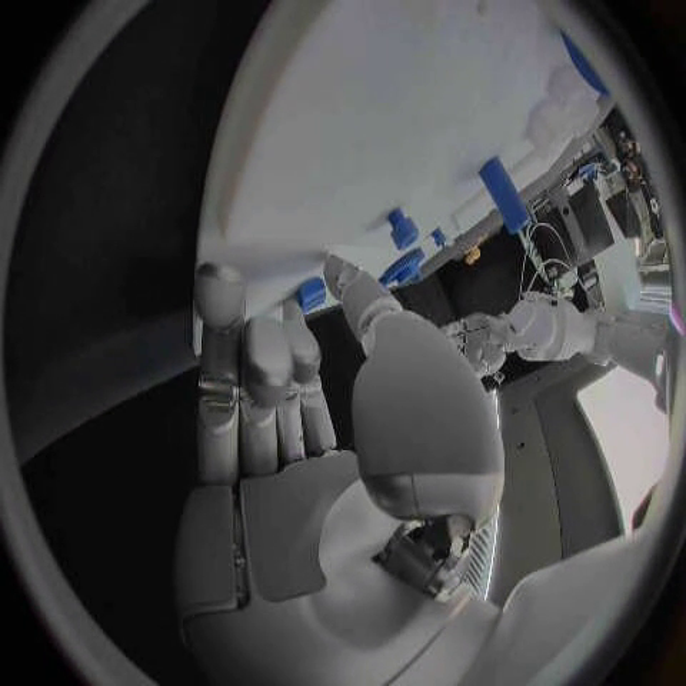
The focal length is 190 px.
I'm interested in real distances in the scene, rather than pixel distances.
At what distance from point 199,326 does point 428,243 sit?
0.937ft

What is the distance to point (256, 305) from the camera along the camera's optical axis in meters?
0.134

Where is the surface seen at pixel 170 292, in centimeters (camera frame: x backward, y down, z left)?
(-6.9, -1.9, 7.9)

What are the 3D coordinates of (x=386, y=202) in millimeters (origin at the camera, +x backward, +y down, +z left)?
(-80, -52, -22)

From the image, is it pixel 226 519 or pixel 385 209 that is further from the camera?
pixel 385 209

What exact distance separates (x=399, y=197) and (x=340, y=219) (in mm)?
34

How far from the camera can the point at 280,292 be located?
14.1 centimetres

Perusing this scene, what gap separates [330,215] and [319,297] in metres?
0.092

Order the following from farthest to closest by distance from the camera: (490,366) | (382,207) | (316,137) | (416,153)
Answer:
1. (490,366)
2. (382,207)
3. (416,153)
4. (316,137)

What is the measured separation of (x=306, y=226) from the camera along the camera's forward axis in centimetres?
6.4

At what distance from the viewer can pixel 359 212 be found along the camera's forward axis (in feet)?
0.247

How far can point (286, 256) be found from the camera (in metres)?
0.102

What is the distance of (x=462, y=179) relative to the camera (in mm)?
94

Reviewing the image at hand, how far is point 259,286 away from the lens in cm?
11.2

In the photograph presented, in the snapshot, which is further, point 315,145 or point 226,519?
point 226,519

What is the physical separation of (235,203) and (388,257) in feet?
0.640

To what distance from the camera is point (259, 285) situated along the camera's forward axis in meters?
0.110

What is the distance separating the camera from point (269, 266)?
0.328 feet

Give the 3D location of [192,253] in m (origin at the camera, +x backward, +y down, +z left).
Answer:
(-0.063, -0.029, 0.060)

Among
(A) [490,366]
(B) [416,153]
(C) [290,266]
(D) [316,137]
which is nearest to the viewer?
(D) [316,137]

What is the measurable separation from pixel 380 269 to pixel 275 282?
0.154m

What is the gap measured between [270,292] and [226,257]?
5.9 cm

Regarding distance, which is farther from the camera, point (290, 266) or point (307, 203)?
point (290, 266)
